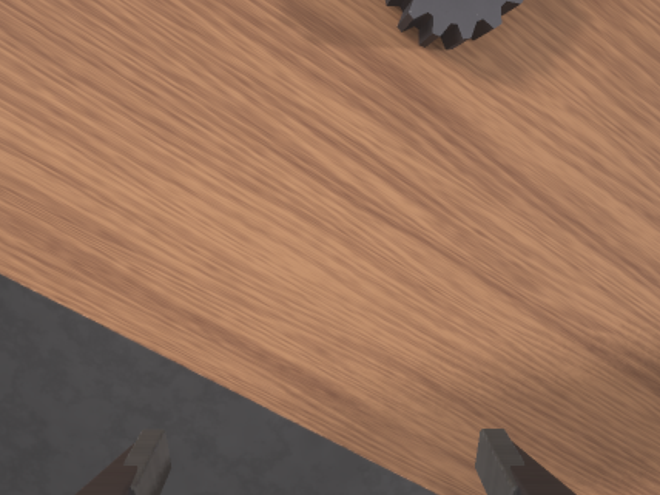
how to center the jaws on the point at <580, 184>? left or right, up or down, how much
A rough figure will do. 12cm right / 7cm up
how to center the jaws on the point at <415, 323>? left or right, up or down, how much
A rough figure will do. 5cm right / 0cm up
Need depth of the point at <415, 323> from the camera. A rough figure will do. 22cm
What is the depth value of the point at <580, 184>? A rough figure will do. 20cm
